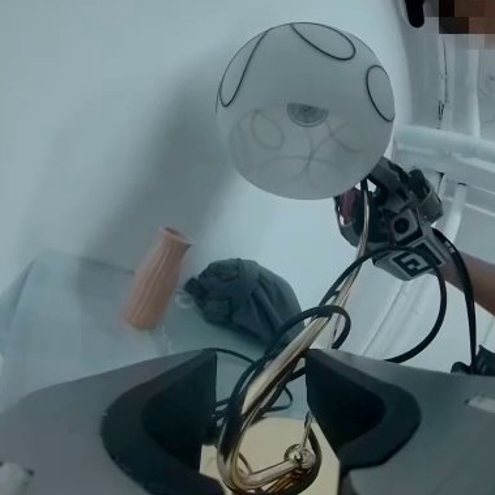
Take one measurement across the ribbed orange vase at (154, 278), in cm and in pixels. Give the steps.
Real size ≈ 4.8 cm
Opposite edges: (137, 270), (175, 288)
Size in pixels = √((175 − 137)² + (288 − 270)²) = 42 px
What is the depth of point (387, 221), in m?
0.217
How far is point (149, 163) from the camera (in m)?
0.305
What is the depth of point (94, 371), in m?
0.131
